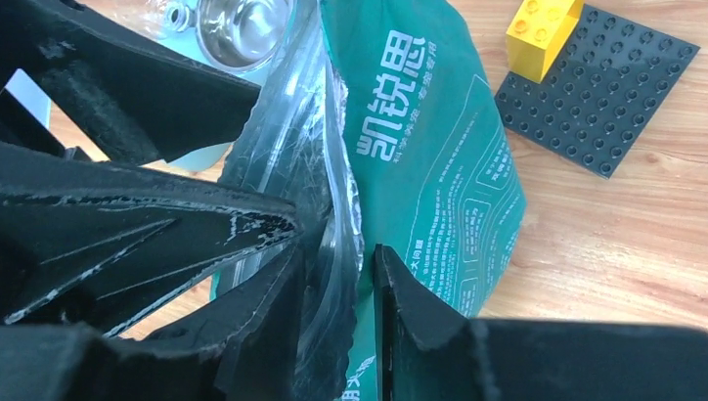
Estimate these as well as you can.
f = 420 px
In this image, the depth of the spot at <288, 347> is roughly 11.0 cm.
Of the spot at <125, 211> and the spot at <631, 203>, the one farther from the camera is the spot at <631, 203>.
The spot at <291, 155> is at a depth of 14.4 cm.
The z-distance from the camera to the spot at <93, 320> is 12.3 cm.
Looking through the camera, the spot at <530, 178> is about 41.2 cm away.
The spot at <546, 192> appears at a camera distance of 40.7 cm.
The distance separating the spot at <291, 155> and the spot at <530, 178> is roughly 33.1 cm.
